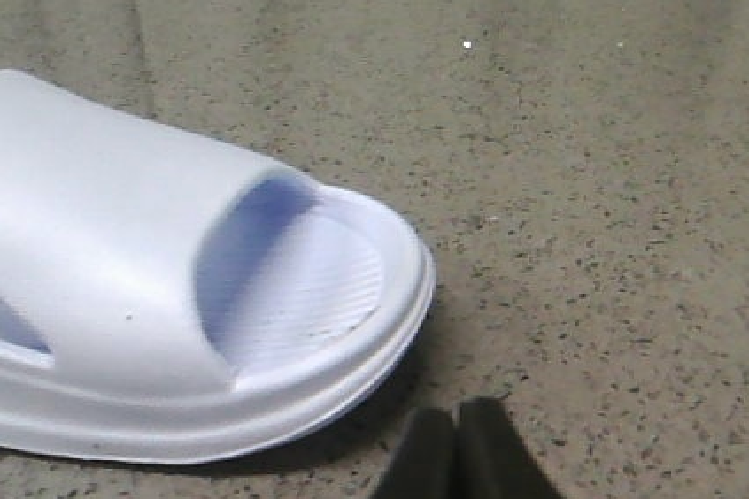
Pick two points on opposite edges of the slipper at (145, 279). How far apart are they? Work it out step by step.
Physical size: about 8.6 cm
Endpoints: (113, 461), (173, 128)
Size in pixels = sqrt((173 - 113)^2 + (461 - 128)^2) = 338 px
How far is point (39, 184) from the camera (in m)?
0.189
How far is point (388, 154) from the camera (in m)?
0.318
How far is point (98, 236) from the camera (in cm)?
18.3
